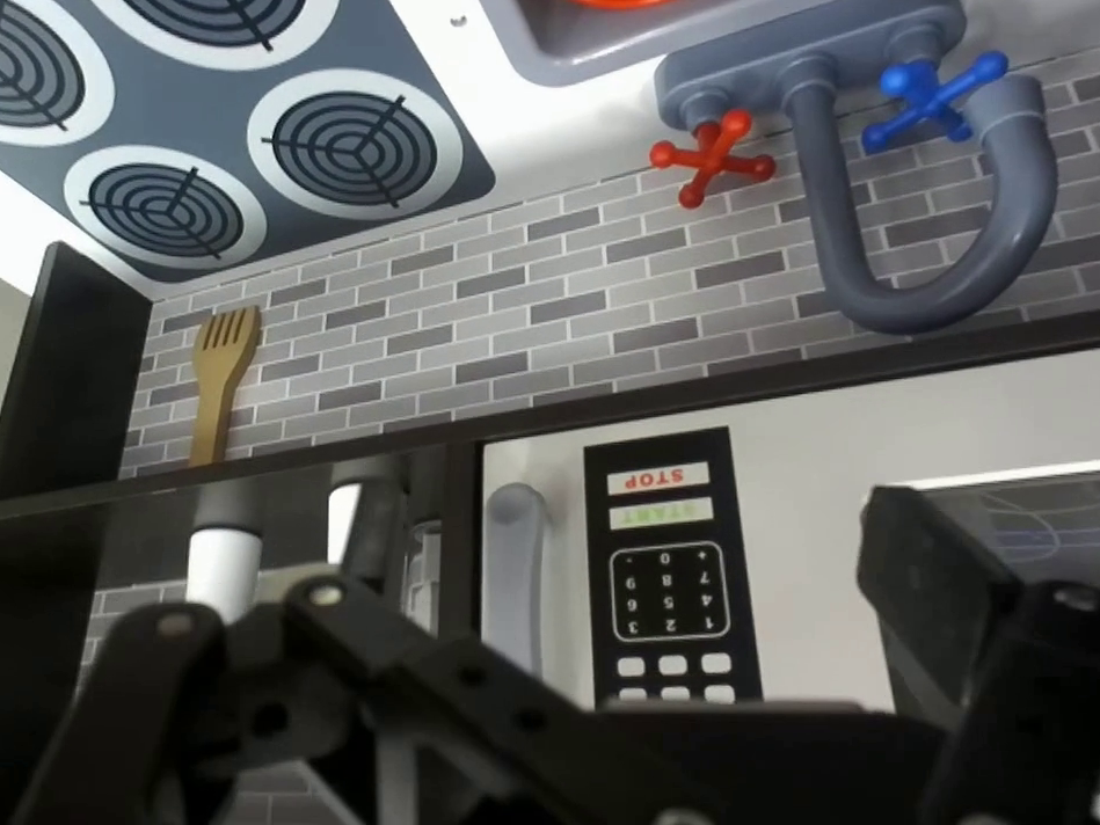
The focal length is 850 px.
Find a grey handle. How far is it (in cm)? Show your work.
Position in the image: (512, 571)
Endpoints: (482, 578), (542, 581)
Size in the image = √((542 - 482)² + (581 - 578)²) = 60 px
Actual size ≈ 1.9 cm
Distance = focal length × actual size / size in the image = 850 × 1.9 / 60 = 26.9 cm
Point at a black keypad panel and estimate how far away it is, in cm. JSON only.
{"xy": [664, 557], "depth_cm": 26.4}
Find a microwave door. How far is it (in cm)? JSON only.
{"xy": [814, 548], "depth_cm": 24.7}
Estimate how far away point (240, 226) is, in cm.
53.0
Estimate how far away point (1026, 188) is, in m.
0.273
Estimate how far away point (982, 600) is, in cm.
12.6
